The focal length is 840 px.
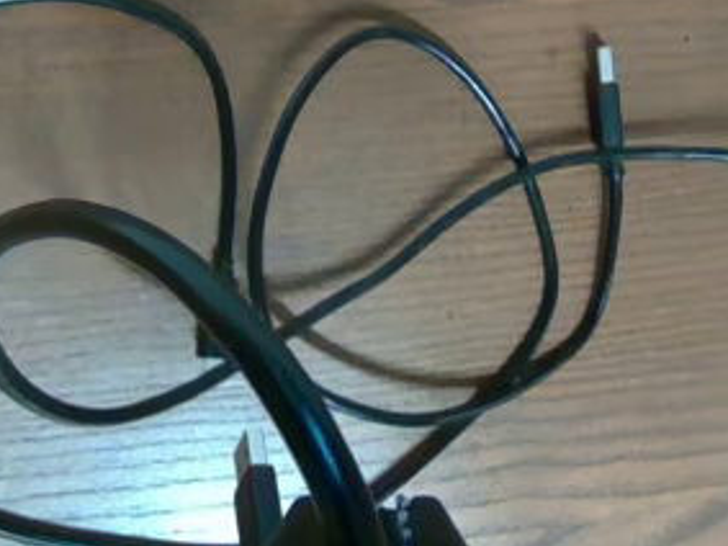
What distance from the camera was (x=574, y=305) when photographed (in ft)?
0.938

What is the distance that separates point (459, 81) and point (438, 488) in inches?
5.28

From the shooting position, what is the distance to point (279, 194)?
0.852ft

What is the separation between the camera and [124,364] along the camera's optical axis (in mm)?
253

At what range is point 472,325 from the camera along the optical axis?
0.911 ft

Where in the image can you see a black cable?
(132, 248)

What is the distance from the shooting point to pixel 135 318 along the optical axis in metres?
0.253

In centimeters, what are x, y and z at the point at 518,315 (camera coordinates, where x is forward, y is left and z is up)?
(28.1, -5.2, -1.4)

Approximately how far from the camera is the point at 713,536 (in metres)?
0.306

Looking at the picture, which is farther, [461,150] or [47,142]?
[461,150]

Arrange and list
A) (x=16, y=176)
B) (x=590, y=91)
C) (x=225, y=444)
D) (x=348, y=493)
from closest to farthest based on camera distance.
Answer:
(x=348, y=493), (x=16, y=176), (x=225, y=444), (x=590, y=91)

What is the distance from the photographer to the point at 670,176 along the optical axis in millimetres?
291

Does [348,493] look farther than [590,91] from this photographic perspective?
No

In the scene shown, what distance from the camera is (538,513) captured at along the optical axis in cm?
28.8

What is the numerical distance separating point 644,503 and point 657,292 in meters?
0.075

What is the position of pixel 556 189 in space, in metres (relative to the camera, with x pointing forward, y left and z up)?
(0.281, -0.065, 0.028)

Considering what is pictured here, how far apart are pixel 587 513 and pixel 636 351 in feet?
0.194

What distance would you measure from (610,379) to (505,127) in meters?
0.095
